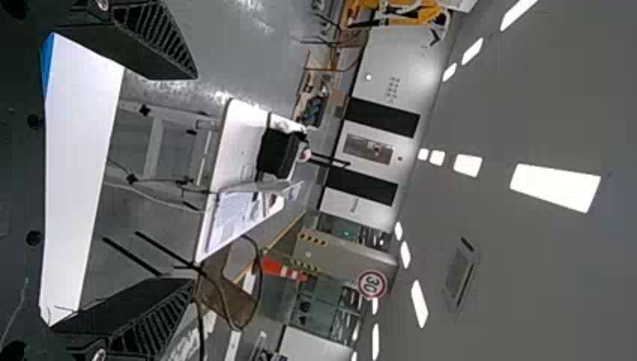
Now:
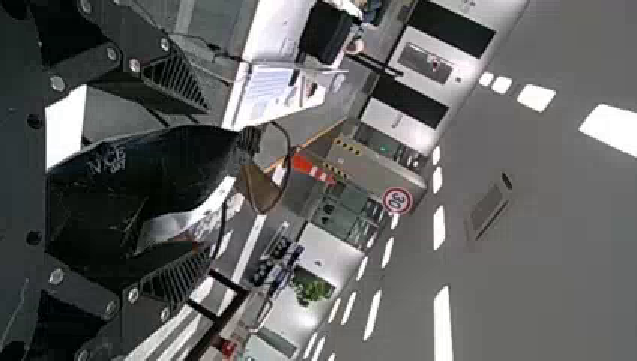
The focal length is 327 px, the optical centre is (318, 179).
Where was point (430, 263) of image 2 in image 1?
[420, 344]
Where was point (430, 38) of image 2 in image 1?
[366, 128]
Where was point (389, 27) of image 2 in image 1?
[329, 125]
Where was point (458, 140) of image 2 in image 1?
[414, 213]
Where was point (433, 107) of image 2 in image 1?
[384, 186]
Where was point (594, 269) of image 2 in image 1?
[566, 316]
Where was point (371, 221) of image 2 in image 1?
[352, 311]
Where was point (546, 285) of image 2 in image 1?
[532, 341]
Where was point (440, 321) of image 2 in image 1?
out of view
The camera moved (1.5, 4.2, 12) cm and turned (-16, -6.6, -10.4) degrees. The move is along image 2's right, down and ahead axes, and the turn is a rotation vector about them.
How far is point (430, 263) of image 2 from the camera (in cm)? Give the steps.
Same point in image 1: (420, 344)
Lens distortion: small
Corrected for the turn = (420, 344) rotated by (16, 6.6, 10.4) degrees = (428, 263)
Disparity in x = 428 − 430 = -2 px, too small to triangulate
Depth ≈ 490.1 cm
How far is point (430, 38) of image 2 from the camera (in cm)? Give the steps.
Same point in image 1: (366, 128)
Lens distortion: small
Corrected for the turn = (366, 128) rotated by (16, 6.6, 10.4) degrees = (430, 40)
Disparity in y = 40 − 38 = 2 px, too small to triangulate
Depth ≈ 901.9 cm
